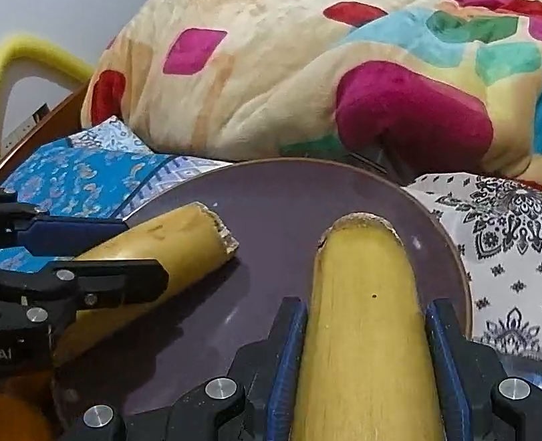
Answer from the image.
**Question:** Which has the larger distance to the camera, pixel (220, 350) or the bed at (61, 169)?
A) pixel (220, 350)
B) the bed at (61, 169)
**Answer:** B

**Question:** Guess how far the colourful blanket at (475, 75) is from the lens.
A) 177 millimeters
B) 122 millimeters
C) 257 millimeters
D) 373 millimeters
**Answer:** D

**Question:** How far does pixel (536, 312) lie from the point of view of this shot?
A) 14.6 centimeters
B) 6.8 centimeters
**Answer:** A

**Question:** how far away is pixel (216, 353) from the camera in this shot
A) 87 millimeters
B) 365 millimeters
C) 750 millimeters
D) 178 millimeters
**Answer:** D

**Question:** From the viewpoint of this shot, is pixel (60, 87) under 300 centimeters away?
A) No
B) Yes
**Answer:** B

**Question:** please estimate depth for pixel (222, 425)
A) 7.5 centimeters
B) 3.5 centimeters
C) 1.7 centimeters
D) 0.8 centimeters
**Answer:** A

